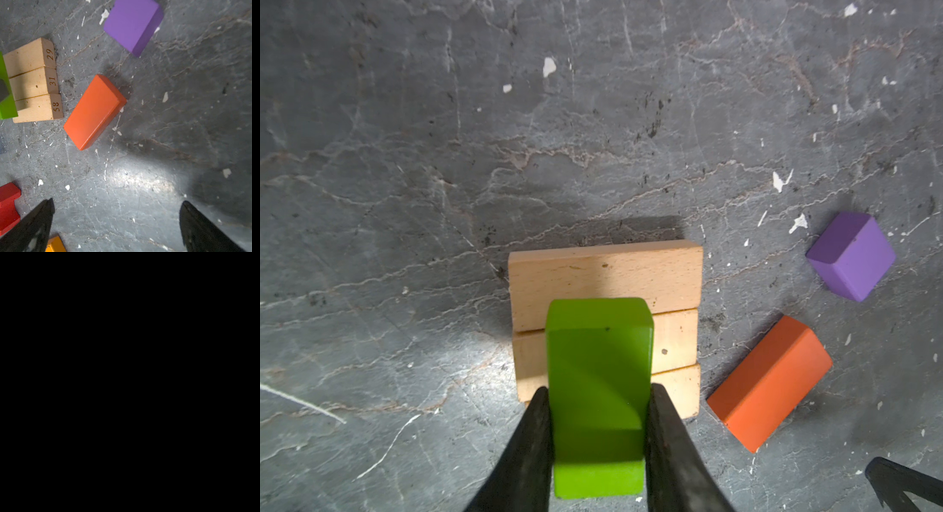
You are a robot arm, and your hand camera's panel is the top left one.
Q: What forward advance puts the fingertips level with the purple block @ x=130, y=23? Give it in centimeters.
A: Approx. 5.0 centimeters.
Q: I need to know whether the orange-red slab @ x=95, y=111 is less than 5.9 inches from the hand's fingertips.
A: Yes.
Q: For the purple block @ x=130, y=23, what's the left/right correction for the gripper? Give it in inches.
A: Right 0.4 inches.
